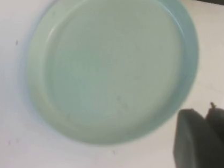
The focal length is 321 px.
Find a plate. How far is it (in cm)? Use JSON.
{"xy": [112, 60], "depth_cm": 35.6}
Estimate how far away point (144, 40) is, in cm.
34.7
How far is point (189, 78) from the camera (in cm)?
31.8
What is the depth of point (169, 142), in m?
0.31
